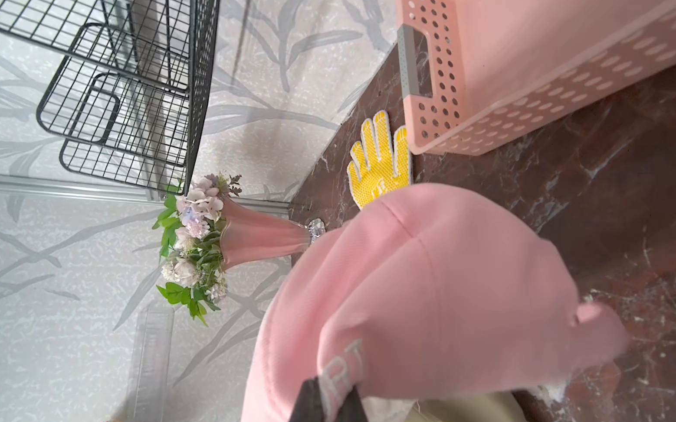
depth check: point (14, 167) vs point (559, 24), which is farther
point (14, 167)
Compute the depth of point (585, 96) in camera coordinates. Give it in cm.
22.8
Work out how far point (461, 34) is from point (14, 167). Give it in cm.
97.1
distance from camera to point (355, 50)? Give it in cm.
52.7
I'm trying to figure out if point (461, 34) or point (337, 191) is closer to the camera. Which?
point (461, 34)
